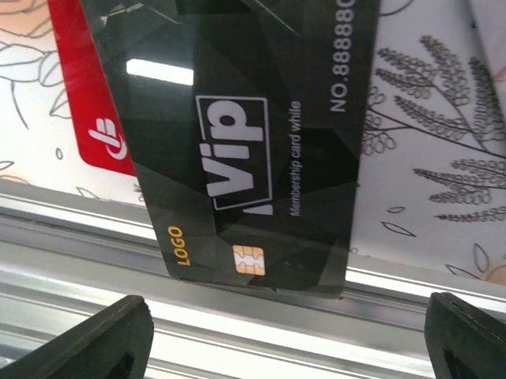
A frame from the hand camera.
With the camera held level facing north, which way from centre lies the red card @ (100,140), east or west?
west
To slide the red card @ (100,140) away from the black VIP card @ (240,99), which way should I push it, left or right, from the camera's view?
left
